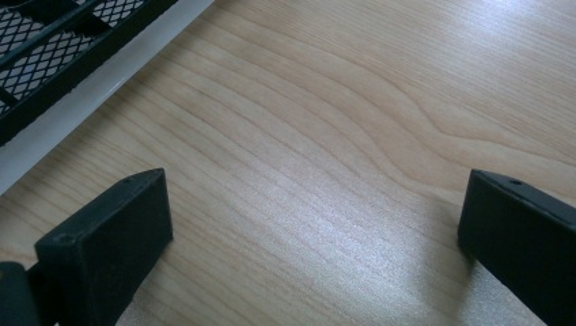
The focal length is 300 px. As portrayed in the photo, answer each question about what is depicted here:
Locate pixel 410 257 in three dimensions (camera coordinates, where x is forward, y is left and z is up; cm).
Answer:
(9.3, -3.9, -3.0)

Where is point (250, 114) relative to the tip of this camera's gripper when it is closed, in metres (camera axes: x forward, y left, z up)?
(0.006, 0.024, 0.026)

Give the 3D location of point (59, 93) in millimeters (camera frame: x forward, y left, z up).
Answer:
(100, 78, 24)

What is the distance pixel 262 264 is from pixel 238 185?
0.093 ft

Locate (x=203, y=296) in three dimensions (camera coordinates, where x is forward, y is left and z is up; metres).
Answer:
(0.089, 0.025, -0.041)

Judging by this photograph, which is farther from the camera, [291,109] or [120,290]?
[291,109]

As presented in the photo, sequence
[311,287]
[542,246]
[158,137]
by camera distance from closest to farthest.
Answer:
[542,246] < [311,287] < [158,137]

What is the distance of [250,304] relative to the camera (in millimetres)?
88

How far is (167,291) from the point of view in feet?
0.294

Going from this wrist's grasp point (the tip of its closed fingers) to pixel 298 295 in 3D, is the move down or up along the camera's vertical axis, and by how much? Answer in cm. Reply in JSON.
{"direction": "down", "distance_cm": 3.3}

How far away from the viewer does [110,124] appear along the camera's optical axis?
0.117 metres

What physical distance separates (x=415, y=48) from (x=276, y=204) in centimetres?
9.7

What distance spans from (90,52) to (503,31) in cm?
17.7

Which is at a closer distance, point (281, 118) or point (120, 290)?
point (120, 290)

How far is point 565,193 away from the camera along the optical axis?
102mm

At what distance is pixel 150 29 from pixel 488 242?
14.3 centimetres

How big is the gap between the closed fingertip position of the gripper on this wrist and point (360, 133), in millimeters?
26

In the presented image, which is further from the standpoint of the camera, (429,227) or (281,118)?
(281,118)

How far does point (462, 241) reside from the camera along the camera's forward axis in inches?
3.61

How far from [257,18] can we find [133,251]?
121 millimetres

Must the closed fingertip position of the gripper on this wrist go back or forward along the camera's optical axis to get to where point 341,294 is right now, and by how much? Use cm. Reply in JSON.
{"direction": "back", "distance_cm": 2.4}

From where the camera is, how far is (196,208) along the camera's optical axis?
0.101m

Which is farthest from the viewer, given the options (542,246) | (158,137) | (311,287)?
(158,137)

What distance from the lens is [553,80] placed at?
12.5 cm

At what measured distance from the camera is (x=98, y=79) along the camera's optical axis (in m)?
0.113

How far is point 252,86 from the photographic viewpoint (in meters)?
0.125

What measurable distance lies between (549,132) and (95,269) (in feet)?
0.500
